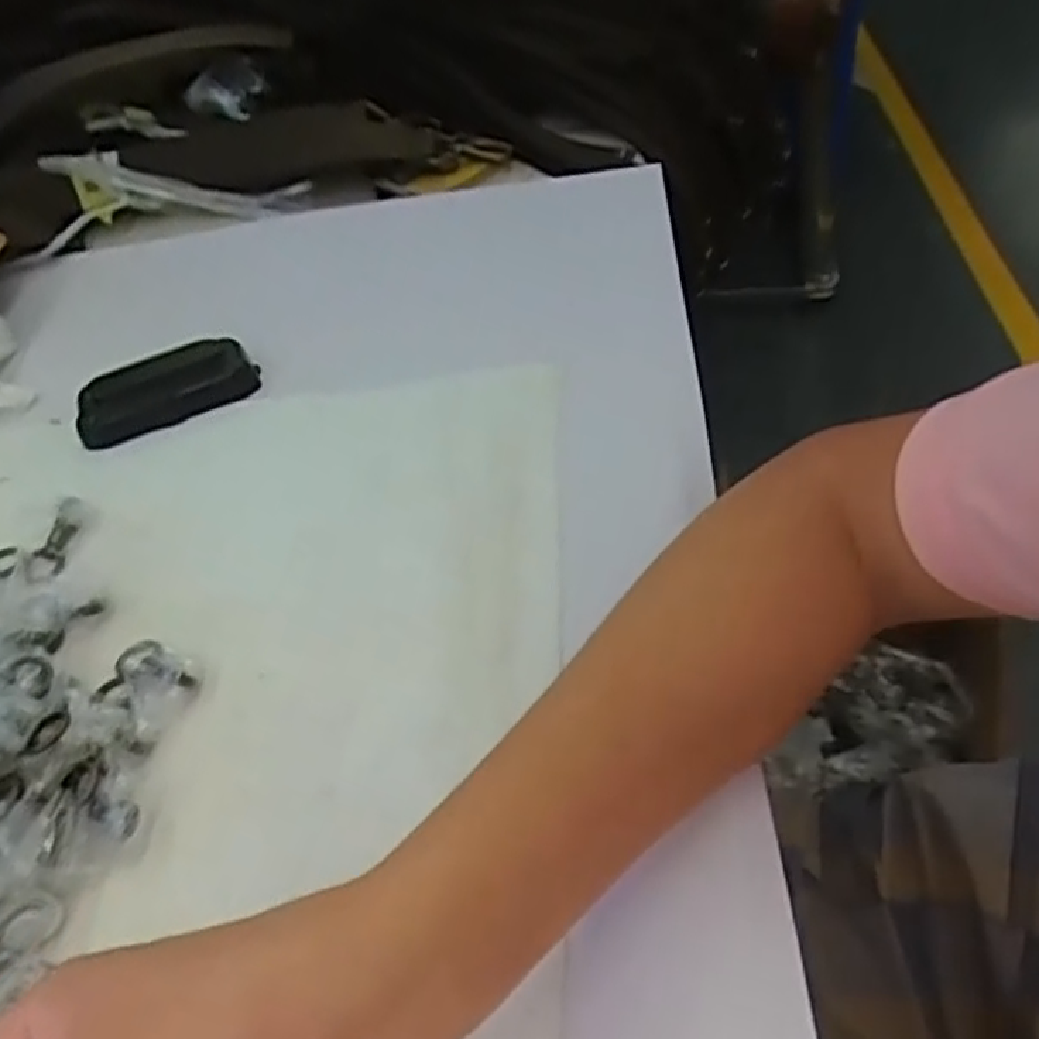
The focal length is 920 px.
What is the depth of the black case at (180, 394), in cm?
56.1
